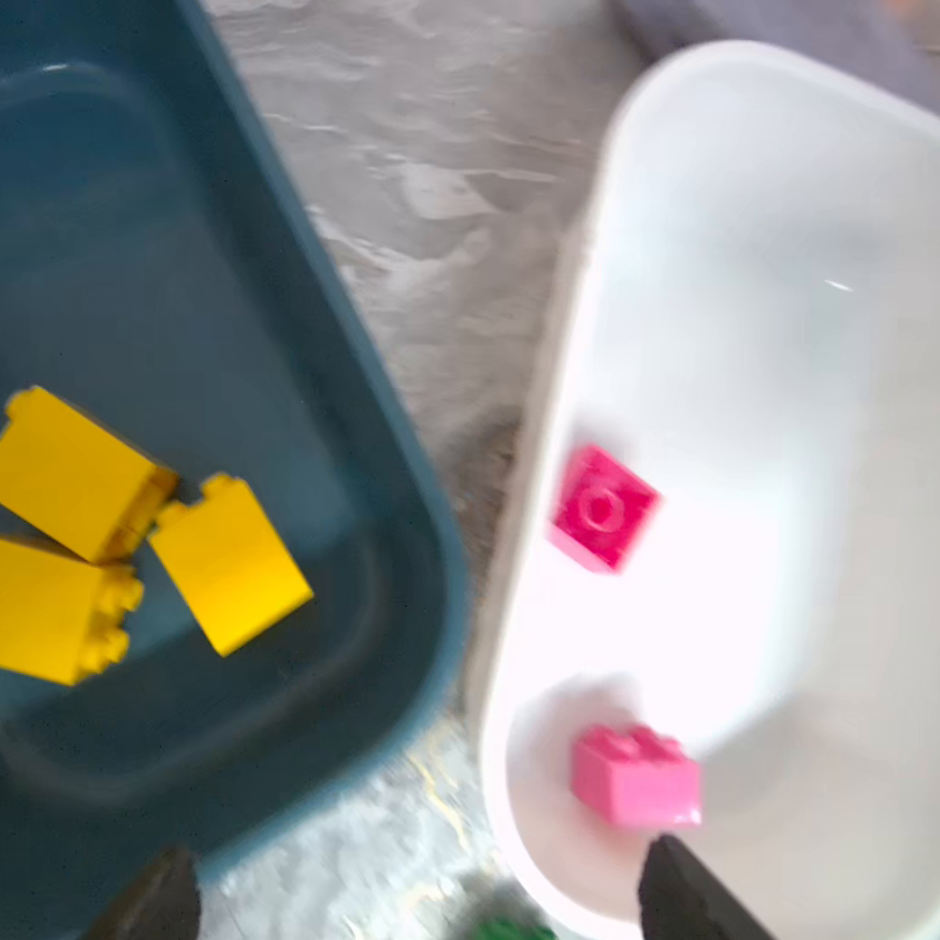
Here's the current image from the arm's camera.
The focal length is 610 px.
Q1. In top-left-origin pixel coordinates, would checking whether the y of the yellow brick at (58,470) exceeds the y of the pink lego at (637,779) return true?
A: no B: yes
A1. A

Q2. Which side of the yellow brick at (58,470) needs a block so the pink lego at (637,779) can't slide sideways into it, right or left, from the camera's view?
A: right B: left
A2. A

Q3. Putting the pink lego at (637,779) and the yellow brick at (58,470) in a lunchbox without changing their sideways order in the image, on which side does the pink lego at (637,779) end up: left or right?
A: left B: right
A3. B

